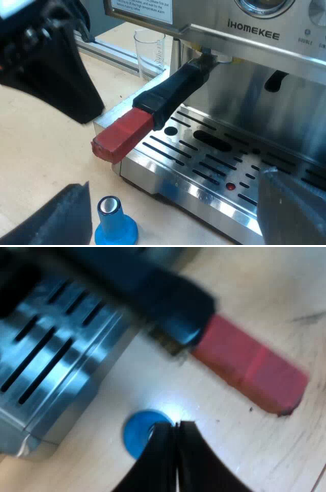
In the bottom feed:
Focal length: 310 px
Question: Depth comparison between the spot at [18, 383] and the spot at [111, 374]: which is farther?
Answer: spot at [111, 374]

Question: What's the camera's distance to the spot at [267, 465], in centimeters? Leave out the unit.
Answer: 31.9

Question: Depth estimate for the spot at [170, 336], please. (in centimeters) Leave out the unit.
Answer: 11.4

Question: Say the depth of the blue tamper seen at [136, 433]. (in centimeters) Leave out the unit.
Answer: 27.9

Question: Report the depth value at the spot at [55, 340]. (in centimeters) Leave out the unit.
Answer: 24.1

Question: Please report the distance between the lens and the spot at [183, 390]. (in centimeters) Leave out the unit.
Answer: 31.5

